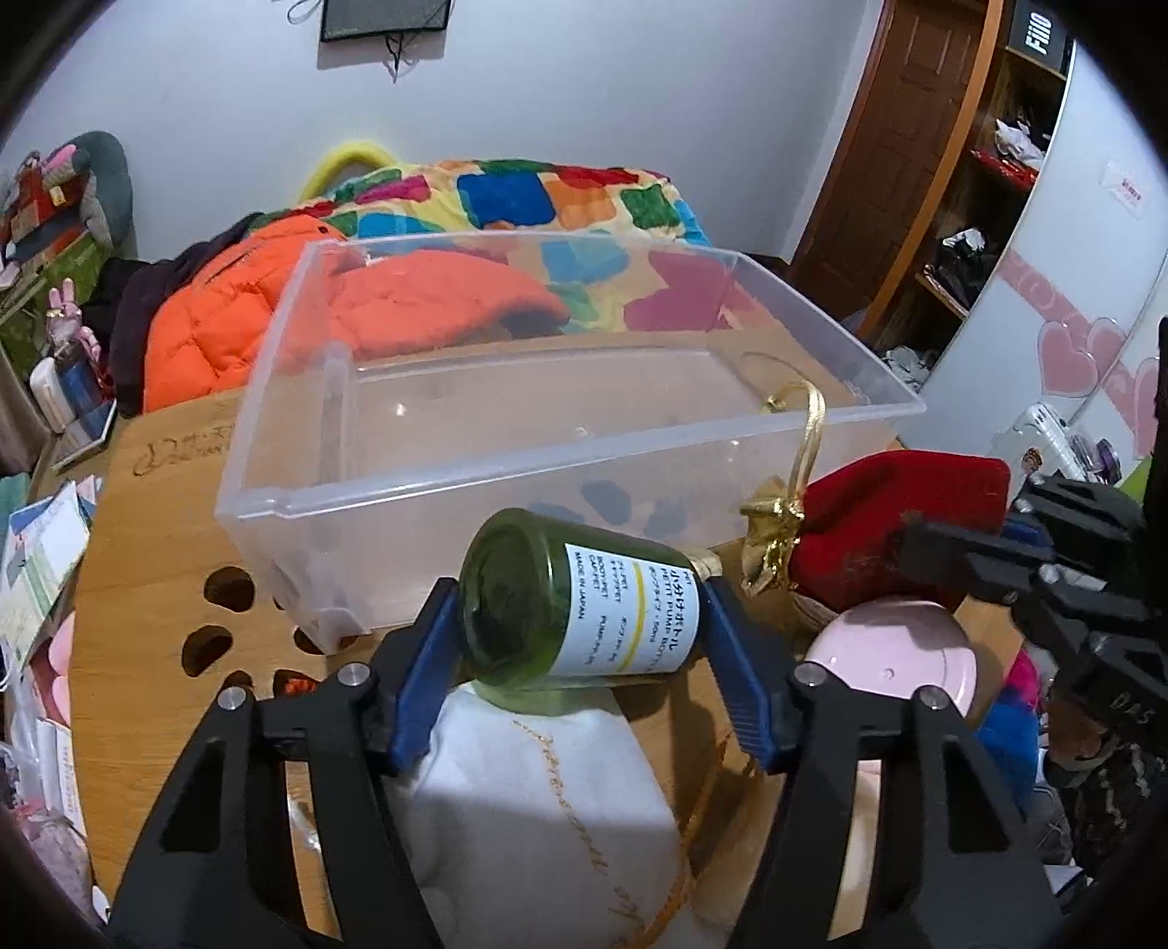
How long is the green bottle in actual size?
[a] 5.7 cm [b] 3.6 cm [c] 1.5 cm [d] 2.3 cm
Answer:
a
